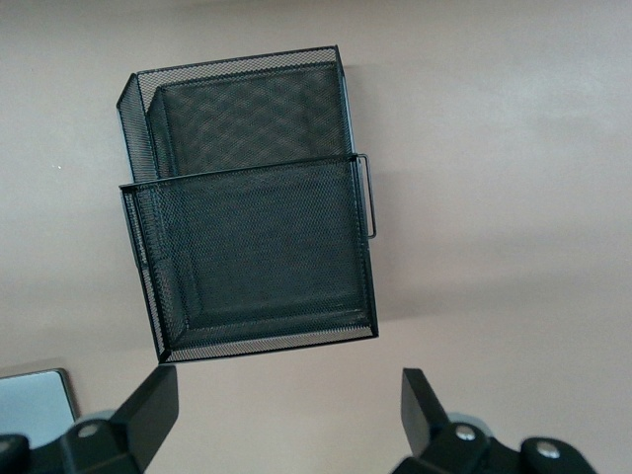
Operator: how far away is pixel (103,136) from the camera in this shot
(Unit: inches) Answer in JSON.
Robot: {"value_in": 20.8}
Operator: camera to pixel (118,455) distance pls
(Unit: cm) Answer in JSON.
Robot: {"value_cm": 9.0}
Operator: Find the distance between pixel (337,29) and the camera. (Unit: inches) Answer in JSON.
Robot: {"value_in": 20.0}
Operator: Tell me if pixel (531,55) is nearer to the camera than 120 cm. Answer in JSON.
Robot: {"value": true}
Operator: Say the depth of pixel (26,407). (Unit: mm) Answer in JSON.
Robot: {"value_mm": 589}
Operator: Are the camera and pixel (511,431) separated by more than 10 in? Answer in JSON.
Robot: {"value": true}
